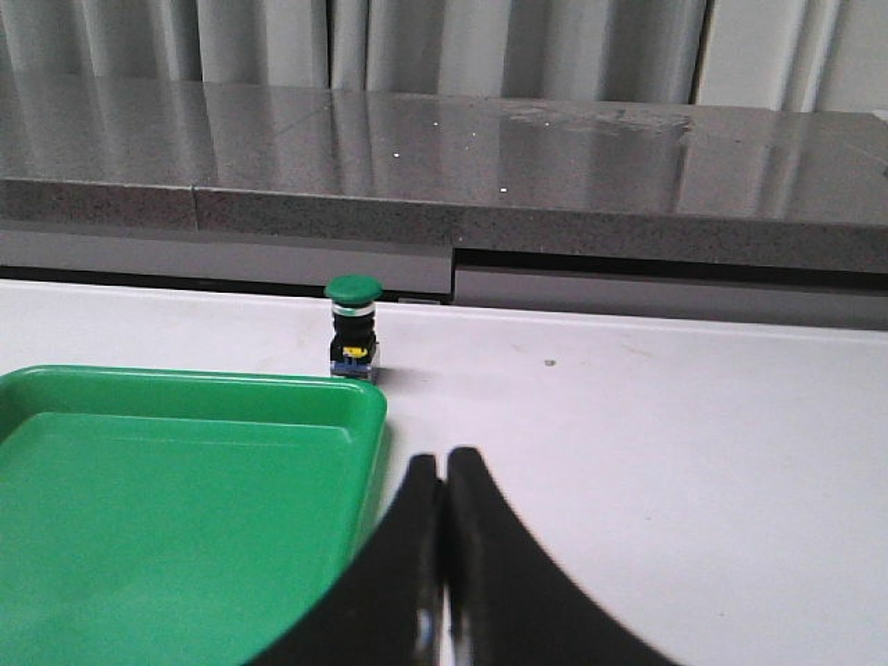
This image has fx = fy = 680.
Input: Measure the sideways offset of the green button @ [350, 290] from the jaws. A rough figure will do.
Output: 0.06 meters left
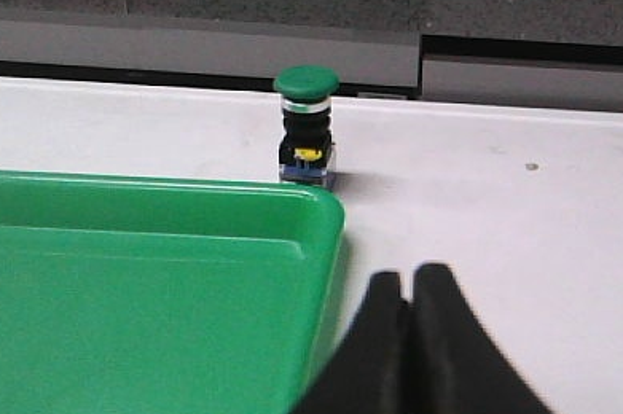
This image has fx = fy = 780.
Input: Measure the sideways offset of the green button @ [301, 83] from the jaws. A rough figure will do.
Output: 0.06 meters left
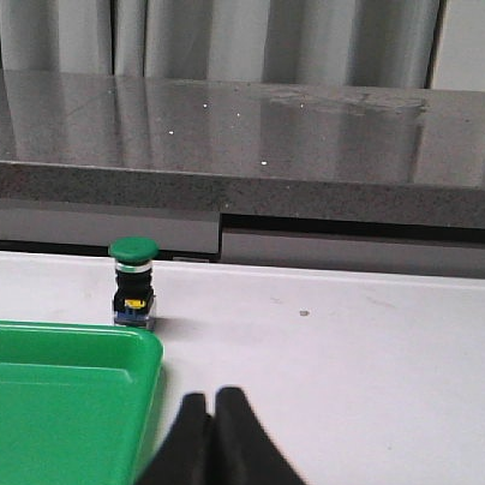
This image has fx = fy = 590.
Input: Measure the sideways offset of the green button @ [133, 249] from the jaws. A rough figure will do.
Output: 0.06 meters left
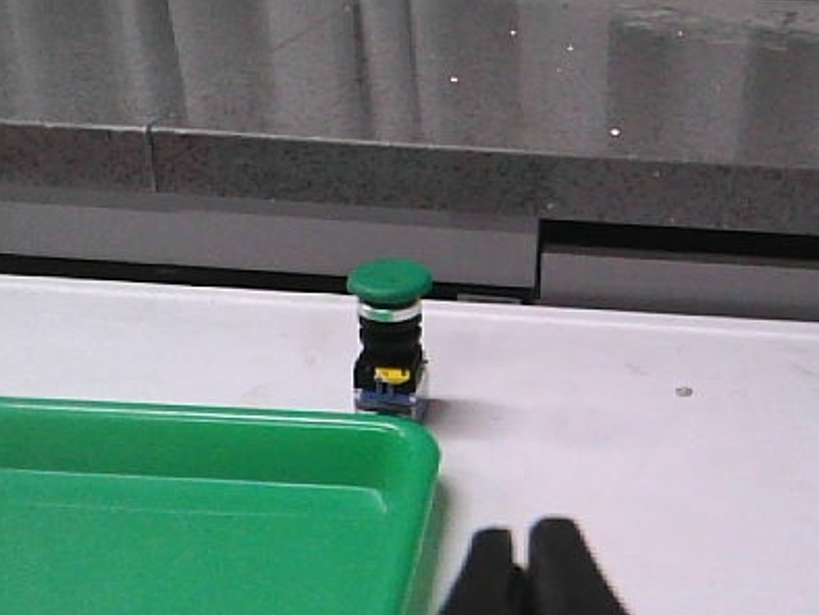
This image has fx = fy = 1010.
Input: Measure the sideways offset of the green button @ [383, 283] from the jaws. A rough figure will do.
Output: 0.06 meters left
